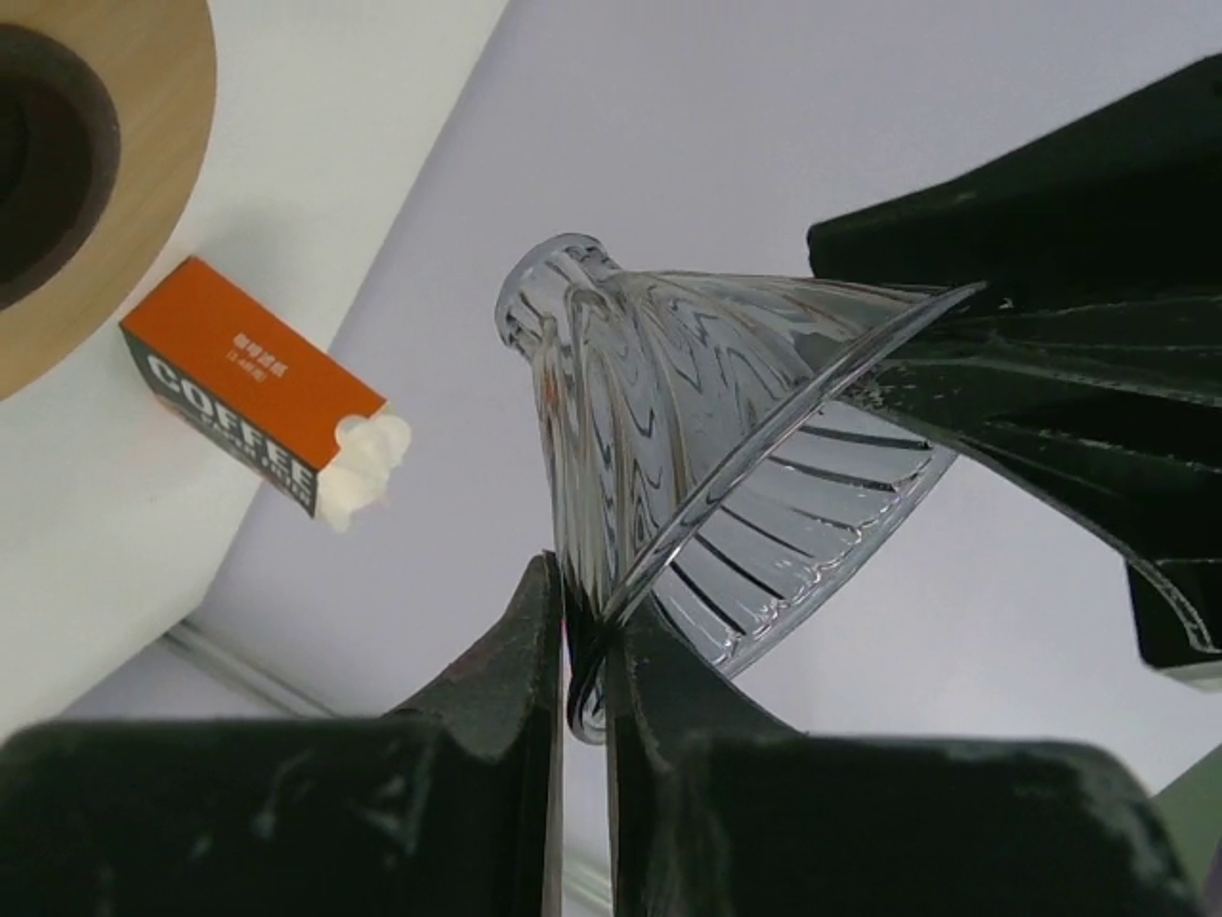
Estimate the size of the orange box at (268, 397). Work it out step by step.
Actual size ≈ 12.7 cm
Opposite edges: (143, 302), (338, 450)
Size in the image = sqrt((338 - 143)^2 + (450 - 302)^2) = 245 px
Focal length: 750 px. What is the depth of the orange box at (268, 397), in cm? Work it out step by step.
Distance = focal length * actual size / size in the image = 750 * 12.7 / 245 = 38.9 cm
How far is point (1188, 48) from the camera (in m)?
0.539
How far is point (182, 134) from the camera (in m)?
0.173
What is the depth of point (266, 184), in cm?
42.5
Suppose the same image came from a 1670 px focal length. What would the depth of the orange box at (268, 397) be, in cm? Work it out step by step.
Distance = focal length * actual size / size in the image = 1670 * 12.7 / 245 = 86.6 cm
